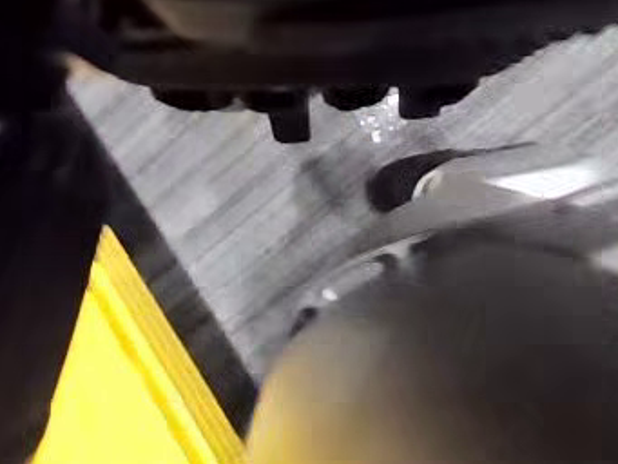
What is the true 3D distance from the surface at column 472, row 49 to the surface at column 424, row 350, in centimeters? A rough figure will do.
10 cm
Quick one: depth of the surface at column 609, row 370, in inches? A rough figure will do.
5 in
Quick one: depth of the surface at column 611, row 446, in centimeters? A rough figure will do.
11 cm
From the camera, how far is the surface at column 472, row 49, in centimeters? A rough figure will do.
7 cm
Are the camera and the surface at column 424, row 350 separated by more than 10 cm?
Yes
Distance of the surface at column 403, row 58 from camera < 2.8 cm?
No
